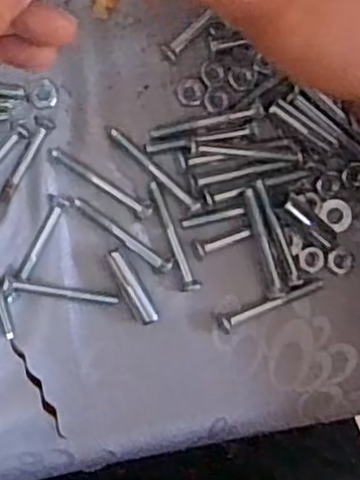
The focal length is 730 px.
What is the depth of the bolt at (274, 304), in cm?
36.1
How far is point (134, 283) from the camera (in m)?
0.35
